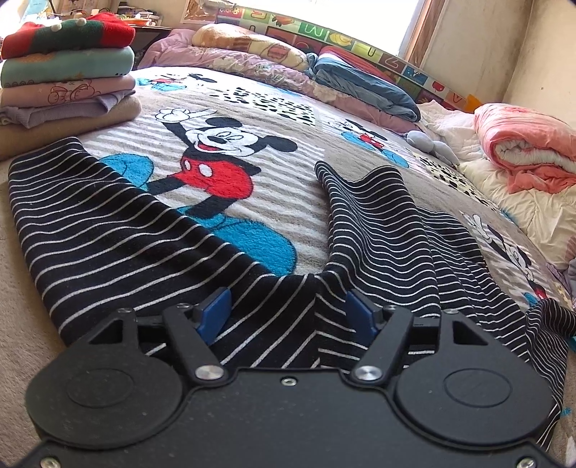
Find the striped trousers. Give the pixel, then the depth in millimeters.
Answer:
[144,244], 149 millimeters

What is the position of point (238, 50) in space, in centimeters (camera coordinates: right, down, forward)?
(-24.0, -85.8, 104.4)

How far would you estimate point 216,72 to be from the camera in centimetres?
95.5

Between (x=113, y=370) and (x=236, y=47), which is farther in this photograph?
(x=236, y=47)

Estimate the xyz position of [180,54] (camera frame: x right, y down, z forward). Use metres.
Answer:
(-0.512, -0.836, 0.985)

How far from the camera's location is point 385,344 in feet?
0.25

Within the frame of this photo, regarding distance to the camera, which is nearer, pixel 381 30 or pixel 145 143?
pixel 145 143

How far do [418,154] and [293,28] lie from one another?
3.574ft

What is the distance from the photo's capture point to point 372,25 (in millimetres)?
1306

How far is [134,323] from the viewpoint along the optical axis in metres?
0.08

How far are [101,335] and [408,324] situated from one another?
0.363ft

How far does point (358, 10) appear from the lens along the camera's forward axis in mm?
1254

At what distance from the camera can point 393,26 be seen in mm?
1291

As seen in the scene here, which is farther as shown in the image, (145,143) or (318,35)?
(318,35)

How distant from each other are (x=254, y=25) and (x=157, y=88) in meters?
1.13

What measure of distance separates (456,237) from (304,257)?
0.831ft

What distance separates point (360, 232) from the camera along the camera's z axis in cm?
21.9

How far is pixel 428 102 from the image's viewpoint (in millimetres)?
1435
